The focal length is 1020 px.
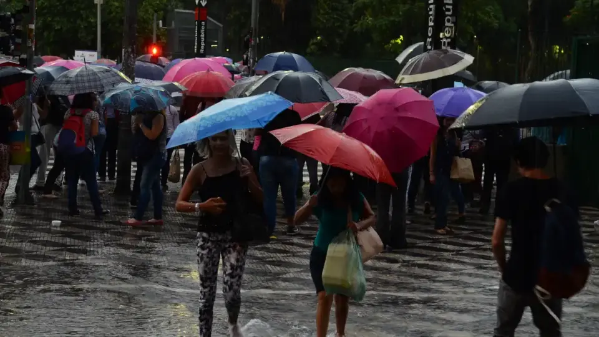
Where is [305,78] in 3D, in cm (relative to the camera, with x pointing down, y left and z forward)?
(-116, -8, 1316)

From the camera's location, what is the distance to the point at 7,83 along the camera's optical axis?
13.6m

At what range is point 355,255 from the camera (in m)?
7.18

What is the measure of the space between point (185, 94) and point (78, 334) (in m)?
9.61

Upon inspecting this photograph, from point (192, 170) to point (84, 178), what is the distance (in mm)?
7377

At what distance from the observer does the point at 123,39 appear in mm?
17922

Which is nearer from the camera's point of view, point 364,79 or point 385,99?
point 385,99

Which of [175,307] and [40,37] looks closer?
[175,307]

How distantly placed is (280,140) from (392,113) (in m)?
4.07

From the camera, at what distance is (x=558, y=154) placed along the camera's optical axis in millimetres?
16125

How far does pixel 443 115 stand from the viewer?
1433 cm

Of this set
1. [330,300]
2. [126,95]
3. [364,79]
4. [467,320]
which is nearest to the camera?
[330,300]

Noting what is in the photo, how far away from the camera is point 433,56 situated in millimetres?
15156

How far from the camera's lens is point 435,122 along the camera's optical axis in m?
11.4

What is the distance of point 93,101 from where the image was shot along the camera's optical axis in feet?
48.9

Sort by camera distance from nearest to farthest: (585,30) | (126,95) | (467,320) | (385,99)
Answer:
(467,320) < (385,99) < (126,95) < (585,30)

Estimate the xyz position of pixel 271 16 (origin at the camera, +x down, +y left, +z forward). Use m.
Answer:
(-8.51, 1.56, 57.19)

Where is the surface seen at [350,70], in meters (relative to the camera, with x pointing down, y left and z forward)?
(-1.59, -0.84, 16.58)

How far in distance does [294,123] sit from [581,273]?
6733 mm

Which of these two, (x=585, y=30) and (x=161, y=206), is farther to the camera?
(x=585, y=30)

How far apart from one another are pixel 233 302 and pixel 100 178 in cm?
1196

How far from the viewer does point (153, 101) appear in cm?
1316

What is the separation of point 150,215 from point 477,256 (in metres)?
4.98
